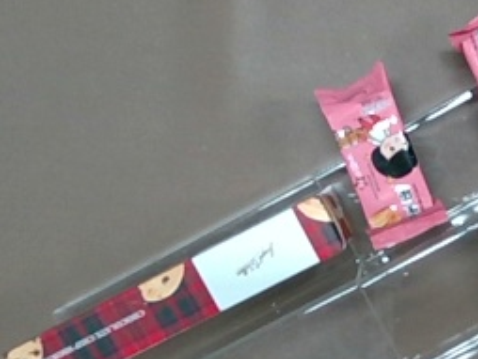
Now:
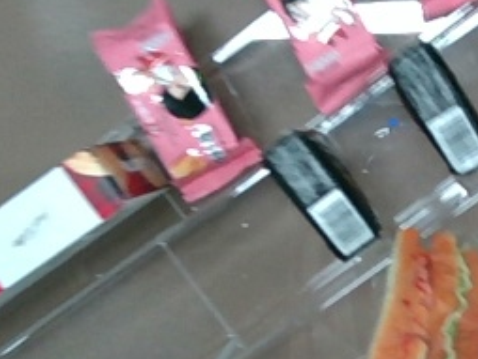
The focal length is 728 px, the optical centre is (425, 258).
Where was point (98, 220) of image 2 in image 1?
[316, 260]
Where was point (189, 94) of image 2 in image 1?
[397, 156]
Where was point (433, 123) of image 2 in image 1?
out of view
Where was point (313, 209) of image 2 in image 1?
out of view
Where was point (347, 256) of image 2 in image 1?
out of view
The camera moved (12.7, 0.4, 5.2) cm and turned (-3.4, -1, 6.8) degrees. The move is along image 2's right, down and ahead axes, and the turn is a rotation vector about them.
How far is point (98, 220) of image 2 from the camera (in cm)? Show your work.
Same point in image 1: (316, 260)
Lens distortion: small
Without the rotation = (316, 260) rotated by (3.4, 1, -6.8) degrees = (327, 229)
Disparity in x = 327 - 98 = 229 px
Pixels from centre = 327 - 425 = -98 px
Depth = (focal length * move right - pixels from centre * move ahead) / disparity = (728 * 12.7 - (-98) * 5.2) / 229 = (9245.6 - (-509.6)) / 229 = 9755.2 / 229 = 42.6 cm
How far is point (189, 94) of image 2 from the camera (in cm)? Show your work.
Same point in image 1: (397, 156)
Lens distortion: small
Without the rotation = (397, 156) rotated by (3.4, 1, -6.8) degrees = (395, 115)
Disparity in x = 395 - 189 = 206 px
Pixels from centre = 395 - 425 = -30 px
Depth = (focal length * move right - pixels from centre * move ahead) / disparity = (728 * 12.7 - (-30) * 5.2) / 206 = (9245.6 - (-156)) / 206 = 9401.6 / 206 = 45.6 cm
